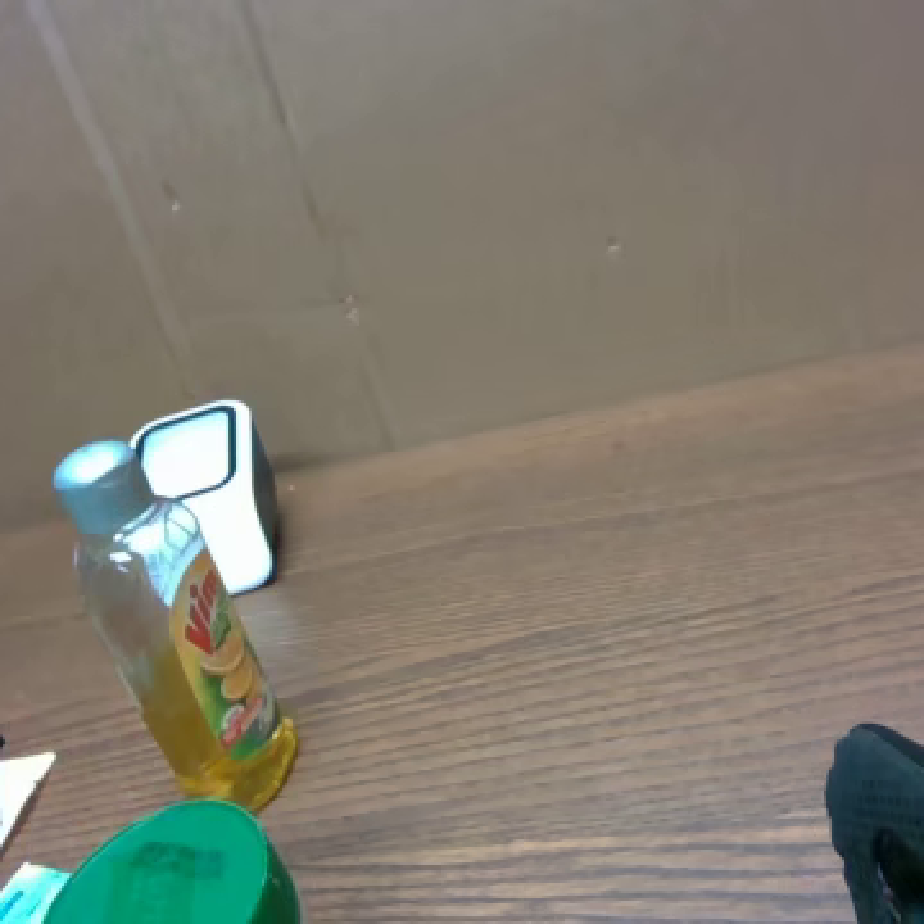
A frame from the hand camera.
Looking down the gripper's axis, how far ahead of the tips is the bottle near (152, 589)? 192 mm
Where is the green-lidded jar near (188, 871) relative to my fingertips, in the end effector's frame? left by 68 mm, down by 126 mm and forward by 87 mm
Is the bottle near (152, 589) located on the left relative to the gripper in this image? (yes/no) yes
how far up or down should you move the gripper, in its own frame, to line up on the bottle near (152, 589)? down by 104 mm
